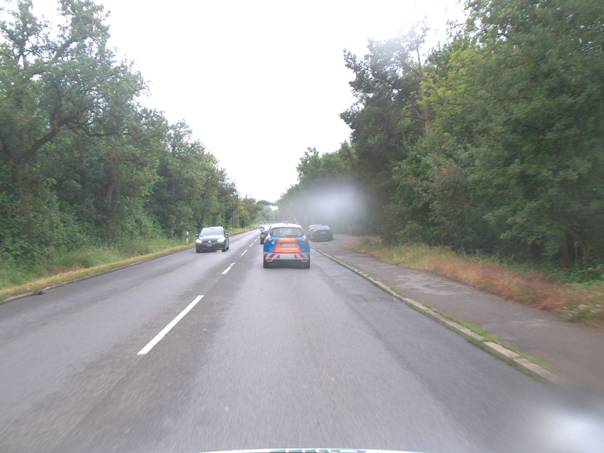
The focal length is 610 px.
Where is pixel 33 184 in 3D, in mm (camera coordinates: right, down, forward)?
(-10370, -1547, 23252)

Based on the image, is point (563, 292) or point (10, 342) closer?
point (10, 342)

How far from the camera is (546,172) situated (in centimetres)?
1311

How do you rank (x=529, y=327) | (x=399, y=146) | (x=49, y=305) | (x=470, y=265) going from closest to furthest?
1. (x=529, y=327)
2. (x=49, y=305)
3. (x=470, y=265)
4. (x=399, y=146)

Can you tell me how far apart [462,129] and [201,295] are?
689 inches

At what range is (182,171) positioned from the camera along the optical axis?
51852 mm

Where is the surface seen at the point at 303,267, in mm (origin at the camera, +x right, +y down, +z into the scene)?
(39, 1411, 21791)

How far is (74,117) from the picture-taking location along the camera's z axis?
22.5 meters

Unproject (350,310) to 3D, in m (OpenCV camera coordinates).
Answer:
(0.89, 1.47, 11.25)

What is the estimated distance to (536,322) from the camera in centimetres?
943

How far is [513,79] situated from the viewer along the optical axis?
49.7 ft

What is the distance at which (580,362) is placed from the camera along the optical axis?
6827 millimetres

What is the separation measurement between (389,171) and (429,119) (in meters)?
4.79

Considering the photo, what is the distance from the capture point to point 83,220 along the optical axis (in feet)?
106

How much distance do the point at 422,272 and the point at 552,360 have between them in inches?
444

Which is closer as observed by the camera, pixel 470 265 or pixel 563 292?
pixel 563 292

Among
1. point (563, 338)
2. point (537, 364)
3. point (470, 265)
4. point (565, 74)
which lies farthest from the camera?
point (470, 265)

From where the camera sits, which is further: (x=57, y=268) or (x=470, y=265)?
(x=57, y=268)

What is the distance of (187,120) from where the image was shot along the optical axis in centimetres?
5436

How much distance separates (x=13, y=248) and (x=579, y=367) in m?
19.1

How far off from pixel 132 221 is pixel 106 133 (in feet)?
58.2

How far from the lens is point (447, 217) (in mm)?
21134

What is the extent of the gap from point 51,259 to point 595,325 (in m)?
19.6
